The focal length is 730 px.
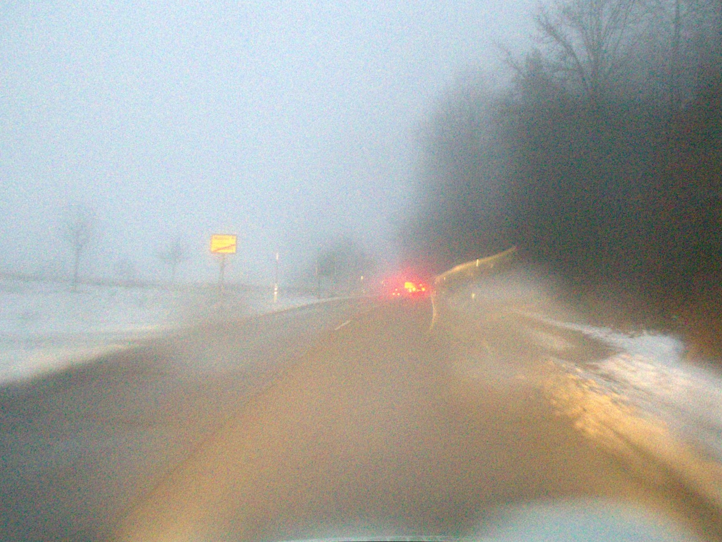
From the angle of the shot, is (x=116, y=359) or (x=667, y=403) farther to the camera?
(x=116, y=359)

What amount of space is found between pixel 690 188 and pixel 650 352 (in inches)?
377

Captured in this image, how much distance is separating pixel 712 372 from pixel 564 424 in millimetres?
4475

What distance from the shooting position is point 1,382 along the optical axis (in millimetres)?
9471

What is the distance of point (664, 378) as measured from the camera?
9.48 meters

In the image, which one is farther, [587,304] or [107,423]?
[587,304]

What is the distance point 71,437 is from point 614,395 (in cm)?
546

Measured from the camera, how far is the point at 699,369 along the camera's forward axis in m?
10.8

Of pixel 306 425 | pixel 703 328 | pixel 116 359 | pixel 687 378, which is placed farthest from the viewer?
pixel 116 359

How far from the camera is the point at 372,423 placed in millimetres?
7229

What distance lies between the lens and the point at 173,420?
24.0ft

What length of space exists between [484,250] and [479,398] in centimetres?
2506

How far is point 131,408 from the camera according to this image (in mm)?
7869

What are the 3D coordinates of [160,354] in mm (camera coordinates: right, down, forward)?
(-3482, 1388, 12839)

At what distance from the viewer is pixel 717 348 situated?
10.6m

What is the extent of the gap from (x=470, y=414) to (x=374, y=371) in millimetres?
3558

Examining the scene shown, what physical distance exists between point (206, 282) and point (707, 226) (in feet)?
53.7

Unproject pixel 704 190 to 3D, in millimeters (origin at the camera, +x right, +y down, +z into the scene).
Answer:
(9235, -2068, 19265)

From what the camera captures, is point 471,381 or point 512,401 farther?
point 471,381

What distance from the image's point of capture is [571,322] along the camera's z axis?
24.9 m

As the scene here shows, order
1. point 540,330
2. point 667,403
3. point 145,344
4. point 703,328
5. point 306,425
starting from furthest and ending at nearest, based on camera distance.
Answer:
1. point 540,330
2. point 145,344
3. point 703,328
4. point 667,403
5. point 306,425

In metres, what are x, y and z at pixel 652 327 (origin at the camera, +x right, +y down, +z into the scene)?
(7.44, 1.37, 18.31)

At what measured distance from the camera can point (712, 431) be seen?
21.4ft
